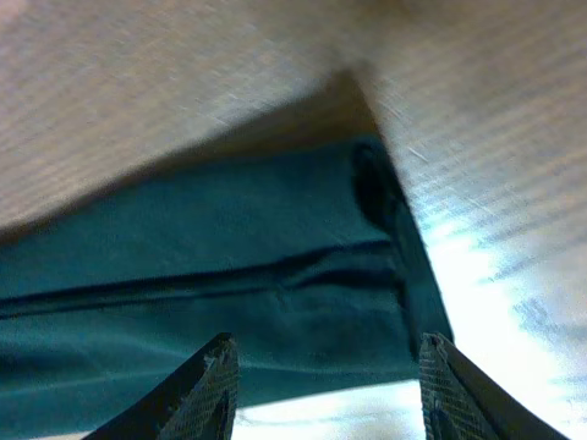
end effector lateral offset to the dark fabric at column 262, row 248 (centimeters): left: 3
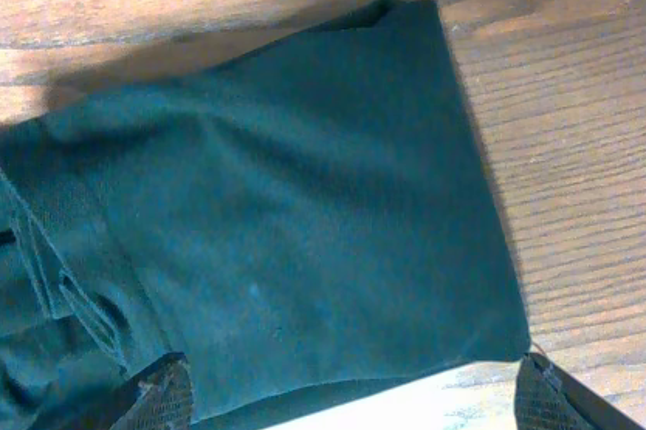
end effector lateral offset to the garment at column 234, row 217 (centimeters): left: 5
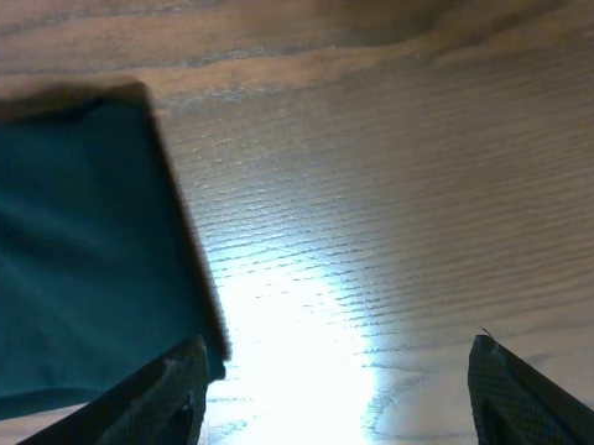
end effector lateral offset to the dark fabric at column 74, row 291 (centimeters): left: 15
